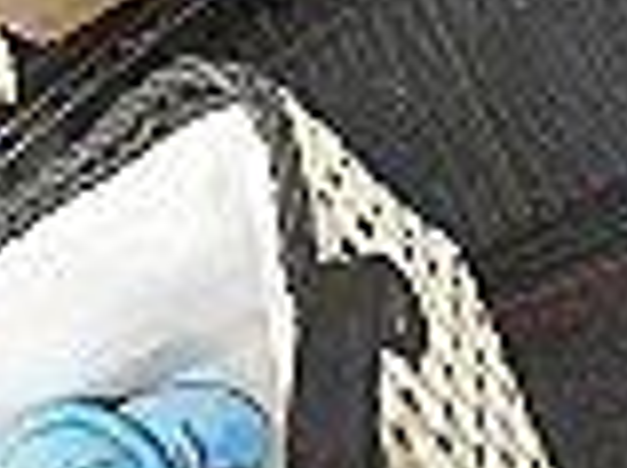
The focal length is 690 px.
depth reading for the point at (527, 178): 53 centimetres.
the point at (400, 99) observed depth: 59 centimetres.
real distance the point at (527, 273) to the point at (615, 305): 6 centimetres.
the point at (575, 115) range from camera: 52 centimetres.
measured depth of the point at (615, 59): 52 centimetres.
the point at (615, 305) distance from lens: 48 centimetres.
